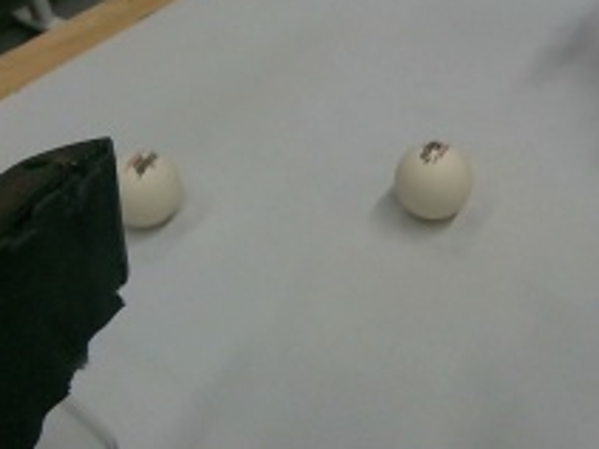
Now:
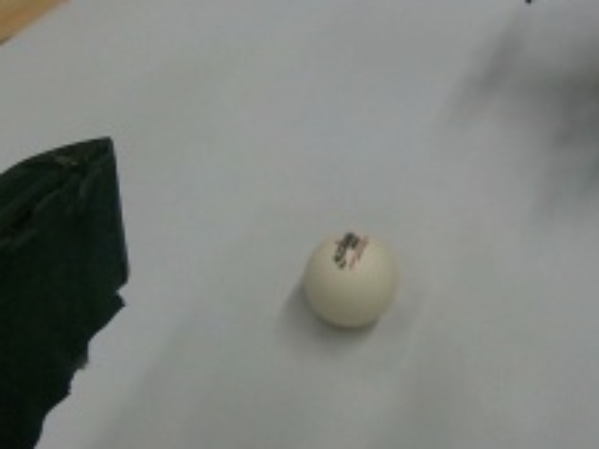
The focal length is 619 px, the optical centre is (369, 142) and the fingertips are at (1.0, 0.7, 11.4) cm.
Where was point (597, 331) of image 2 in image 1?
out of view
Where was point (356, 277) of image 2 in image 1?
[438, 171]
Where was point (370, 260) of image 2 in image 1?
[450, 161]
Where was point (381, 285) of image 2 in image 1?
[459, 182]
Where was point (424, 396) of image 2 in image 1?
[488, 276]
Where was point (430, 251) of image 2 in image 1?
[502, 175]
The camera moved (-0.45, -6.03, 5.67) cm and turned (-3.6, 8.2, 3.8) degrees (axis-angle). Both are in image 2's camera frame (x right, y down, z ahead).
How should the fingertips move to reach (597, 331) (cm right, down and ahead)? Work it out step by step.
In image 1: out of view, so can't triangulate
Depth: about 27.2 cm
Right of the camera = (x - centre x) * depth / focal length = (597 - 369) * 27.2 / 619 = 10.0 cm
Down from the camera = (y - centre y) * depth / focal length = (331 - 142) * 27.2 / 619 = 8.3 cm
From the fingertips = (right, down, depth) - fingertips = (10.0, 8.3, 27.2) - (1.0, 0.7, 11.4) = (9.0, 7.6, 15.8) cm
Would closing now pinch that exact spot? no
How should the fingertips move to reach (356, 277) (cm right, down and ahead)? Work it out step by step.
In image 1: (438, 171)
Lens distortion: small
Without the rotation = (438, 171) rotated by (3.6, -8.2, -3.8) degrees = (350, 130)
Shift in y = 130 - 277 = -147 px
Pixels from centre = 130 - 142 = -12 px
Depth = (focal length * move down - pixels from centre * move ahead) / shift = (619 * (-6.03) - (-12) * 5.67) / (-147) = (-3732.57 - (-68.04)) / (-147) = -3664.53 / (-147) = 24.9 cm
Right of the camera = (x - centre x) * depth / focal length = (356 - 369) * 24.9 / 619 = -0.5 cm
Down from the camera = (y - centre y) * depth / focal length = (277 - 142) * 24.9 / 619 = 5.4 cm
From the fingertips = (right, down, depth) - fingertips = (-0.5, 5.4, 24.9) - (1.0, 0.7, 11.4) = (-1.5, 4.7, 13.5) cm
Would closing now pinch that exact spot? no
